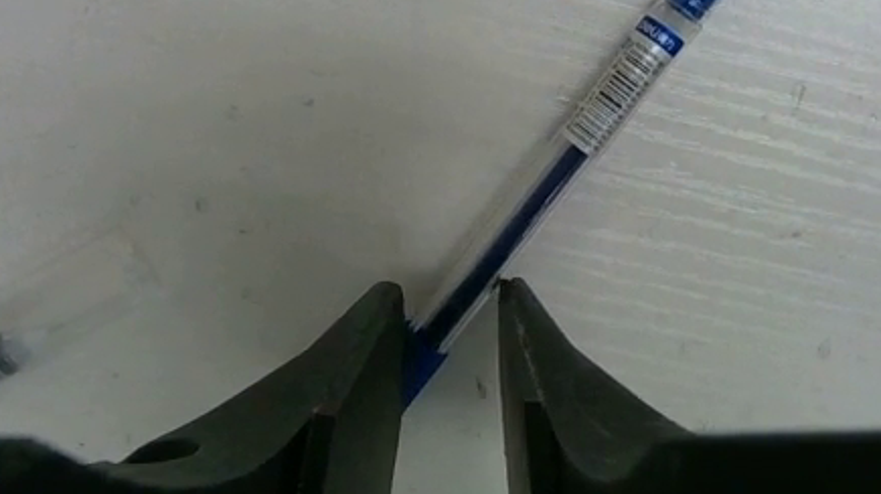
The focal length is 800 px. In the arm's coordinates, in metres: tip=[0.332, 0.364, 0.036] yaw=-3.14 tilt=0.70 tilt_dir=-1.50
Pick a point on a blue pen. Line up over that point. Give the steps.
Blue pen: pixel (606, 116)
Spot straight below the gripper: (453, 291)
Offset right in the image ≈ 0.028 m
Offset up in the image ≈ 0.033 m
Image right, in the arm's axes = (cos(yaw), sin(yaw)) = (cos(-3.14), sin(-3.14)) = (-1.000, -0.002)
Image up, in the arm's axes = (-sin(yaw), cos(yaw)) = (0.002, -1.000)
Move = offset right × image right + offset up × image up = 0.028 × (-1.000, -0.002) + 0.033 × (0.002, -1.000) = (-0.028, -0.033) m
New position = tip + move = (0.332, 0.364) + (-0.028, -0.033) = (0.304, 0.331) m
Length of the move = √((-0.028)² + (-0.033)²) = 0.043 m
Lined up before the move (within 0.02 m)? 0.043 ≥ 0.02, so no
